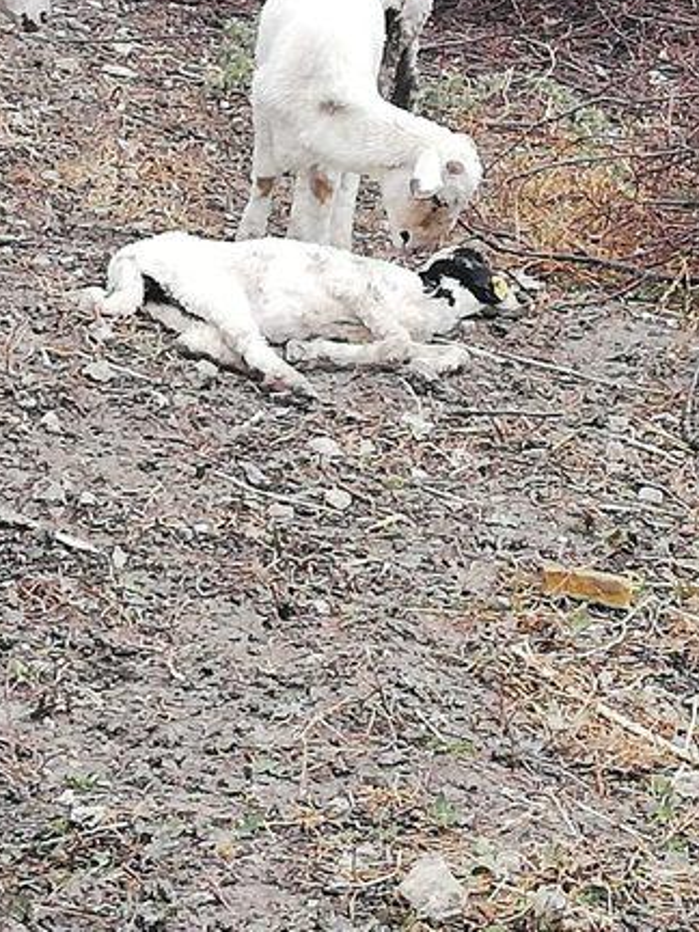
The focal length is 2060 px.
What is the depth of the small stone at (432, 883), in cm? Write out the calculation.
Edges: (414, 861), (458, 914)
Real span ≈ 15.0 cm
Span in the image = sqrt((458 - 414)^2 + (914 - 861)^2) = 69 px
Distance from the camera = focal length * real span / span in the image = 2060 * 15.0 / 69 = 447.8 cm
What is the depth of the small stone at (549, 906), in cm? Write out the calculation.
Edges: (549, 885), (549, 928)
Real span ≈ 9.3 cm
Span in the image = 928 - 885 = 43 px
Distance from the camera = focal length * real span / span in the image = 2060 * 9.3 / 43 = 445.5 cm
